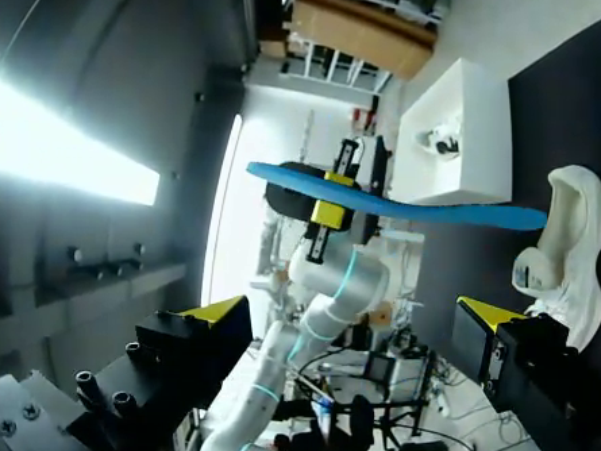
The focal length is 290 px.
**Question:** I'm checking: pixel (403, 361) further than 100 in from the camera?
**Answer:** no

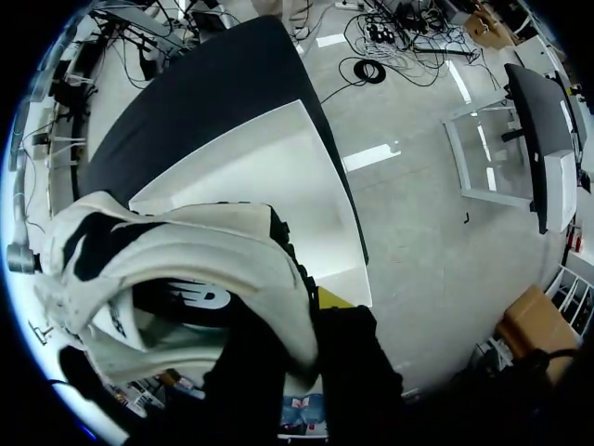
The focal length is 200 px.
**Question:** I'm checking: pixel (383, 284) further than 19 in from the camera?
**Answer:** yes

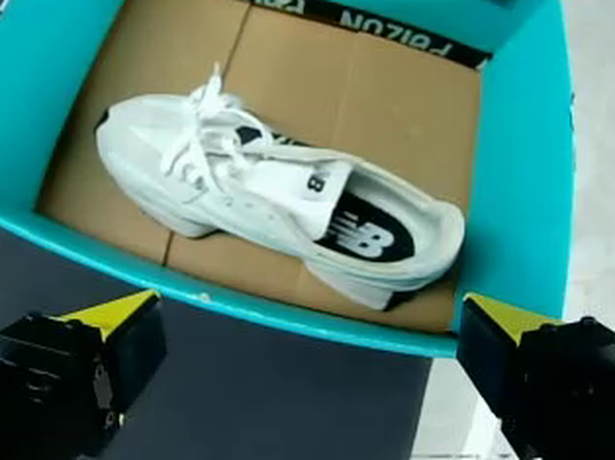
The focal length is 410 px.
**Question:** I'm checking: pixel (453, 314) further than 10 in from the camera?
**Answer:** yes

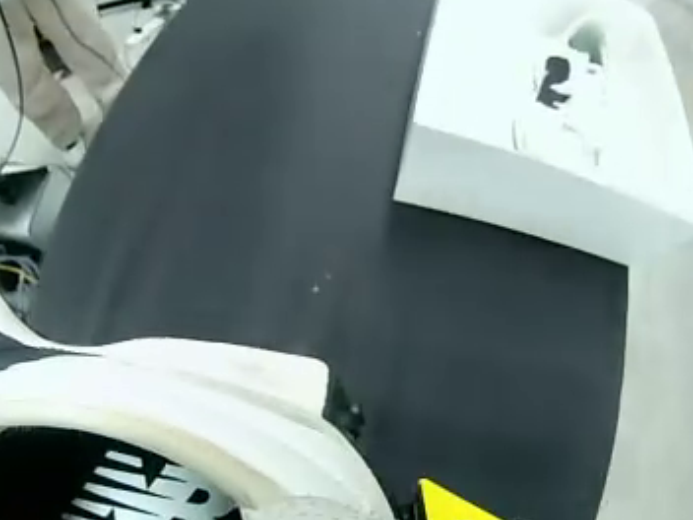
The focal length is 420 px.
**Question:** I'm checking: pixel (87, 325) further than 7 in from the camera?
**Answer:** yes

